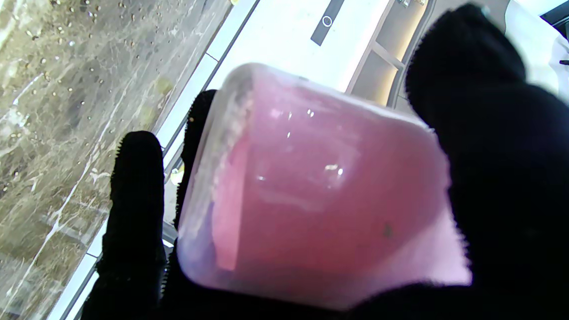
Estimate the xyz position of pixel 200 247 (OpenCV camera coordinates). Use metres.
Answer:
(-0.023, 0.024, 0.073)

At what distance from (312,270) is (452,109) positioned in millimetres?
54

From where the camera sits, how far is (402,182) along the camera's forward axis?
0.080 metres

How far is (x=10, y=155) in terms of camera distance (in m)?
0.163

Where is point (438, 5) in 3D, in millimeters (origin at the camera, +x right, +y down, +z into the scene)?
(488, -492, 882)

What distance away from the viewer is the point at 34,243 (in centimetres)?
25.2

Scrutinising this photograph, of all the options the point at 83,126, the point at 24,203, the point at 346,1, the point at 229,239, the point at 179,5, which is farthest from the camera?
the point at 346,1

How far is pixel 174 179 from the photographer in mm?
564

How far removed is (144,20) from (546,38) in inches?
50.32

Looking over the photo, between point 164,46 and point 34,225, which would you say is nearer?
point 34,225

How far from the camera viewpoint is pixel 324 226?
2.99 inches

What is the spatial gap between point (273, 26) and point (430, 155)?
0.682 meters

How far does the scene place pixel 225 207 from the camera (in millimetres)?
71

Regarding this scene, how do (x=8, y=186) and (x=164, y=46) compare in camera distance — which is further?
(x=164, y=46)

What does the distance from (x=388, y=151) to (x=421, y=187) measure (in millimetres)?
14

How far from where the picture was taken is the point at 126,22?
0.216m

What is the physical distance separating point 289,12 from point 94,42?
600mm

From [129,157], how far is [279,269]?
0.260 feet

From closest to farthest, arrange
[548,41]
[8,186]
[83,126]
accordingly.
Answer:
[8,186]
[83,126]
[548,41]

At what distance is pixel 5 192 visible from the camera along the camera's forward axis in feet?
0.571

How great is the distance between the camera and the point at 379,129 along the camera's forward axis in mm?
79

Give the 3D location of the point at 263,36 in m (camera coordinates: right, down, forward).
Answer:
(-0.053, -0.305, 0.663)

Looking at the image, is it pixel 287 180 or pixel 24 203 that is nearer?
pixel 287 180
